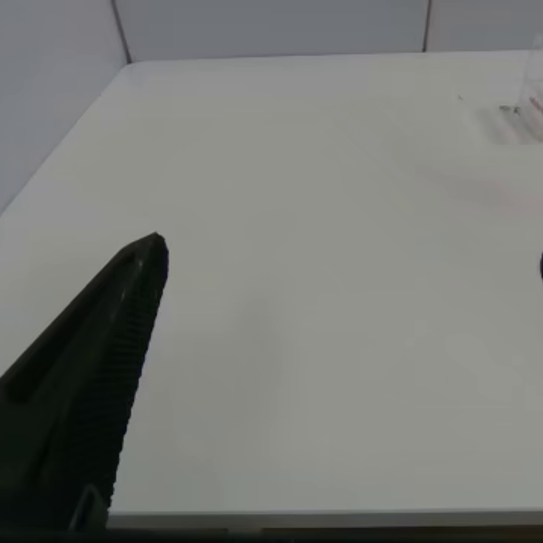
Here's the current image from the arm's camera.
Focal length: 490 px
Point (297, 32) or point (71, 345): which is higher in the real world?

Point (71, 345) is higher.

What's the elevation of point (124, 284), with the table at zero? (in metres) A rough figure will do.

It's 0.16 meters up.

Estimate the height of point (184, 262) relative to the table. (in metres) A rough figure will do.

Its height is 0.00 meters.

